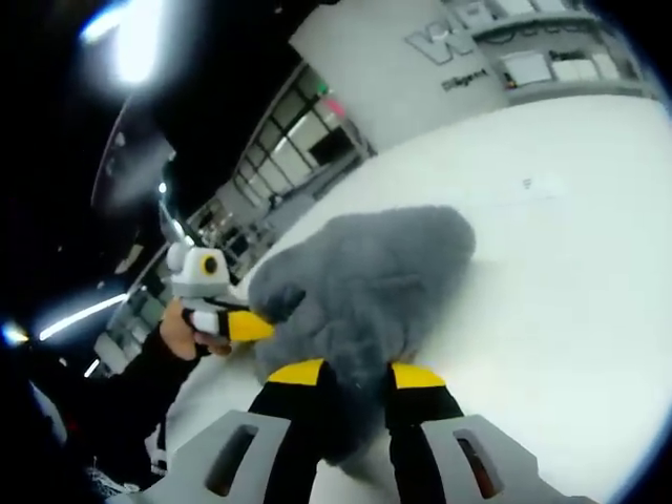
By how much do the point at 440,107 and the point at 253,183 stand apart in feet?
16.649

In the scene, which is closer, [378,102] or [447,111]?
[447,111]

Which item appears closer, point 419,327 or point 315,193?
point 419,327

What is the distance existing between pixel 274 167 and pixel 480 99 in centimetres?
440.9

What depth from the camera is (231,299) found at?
0.864ft

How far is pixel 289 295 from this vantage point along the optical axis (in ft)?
0.532

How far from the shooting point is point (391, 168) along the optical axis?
23.11 inches

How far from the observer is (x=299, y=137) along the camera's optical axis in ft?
12.011

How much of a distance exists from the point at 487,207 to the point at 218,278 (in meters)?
0.340

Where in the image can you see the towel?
(368,289)

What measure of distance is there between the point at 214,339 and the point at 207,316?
8.8cm

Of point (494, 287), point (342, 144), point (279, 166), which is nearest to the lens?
point (494, 287)

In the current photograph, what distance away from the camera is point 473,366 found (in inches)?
4.13

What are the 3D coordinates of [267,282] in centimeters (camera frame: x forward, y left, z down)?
(17.7, 7.0, 1.8)

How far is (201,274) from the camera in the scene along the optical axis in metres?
0.235

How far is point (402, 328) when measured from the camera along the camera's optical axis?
0.117 meters

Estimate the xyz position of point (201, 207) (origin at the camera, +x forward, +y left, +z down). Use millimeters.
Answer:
(5001, 4166, -1514)

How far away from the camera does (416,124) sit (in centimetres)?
205.3
